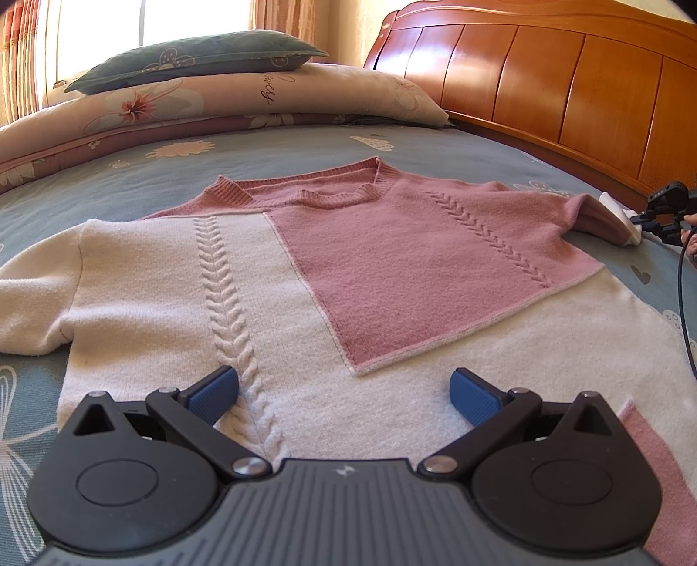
Which would the camera see as farther away: the spot at pixel 471,393 or the spot at pixel 481,360? Use a full sentence. Of the spot at pixel 471,393 and the spot at pixel 481,360, the camera is farther from the spot at pixel 481,360.
Check whether the distance from the camera to the spot at pixel 424,133 exceeds 200 cm. Reply YES or NO. NO
Check which of the spot at pixel 116,514 and the spot at pixel 368,328 is farther from the camera. Use a full sentence. Checking the spot at pixel 116,514 against the spot at pixel 368,328, the farther from the camera turns out to be the spot at pixel 368,328.
What's the distance from my viewpoint to the spot at pixel 102,254 (cm)? Use a full sentence. From the lens, the spot at pixel 102,254 is about 18.9 cm away.
How much distance separates the camera from the spot at pixel 135,285 (cm)? Use a full sentence. From where the picture was taken, the spot at pixel 135,285 is about 18.4 cm away.
how far apart the spot at pixel 471,393 and the spot at pixel 102,254
Give it in cm. Use a full sentence. Measured point to point, the spot at pixel 471,393 and the spot at pixel 102,254 are 25.0 cm apart.
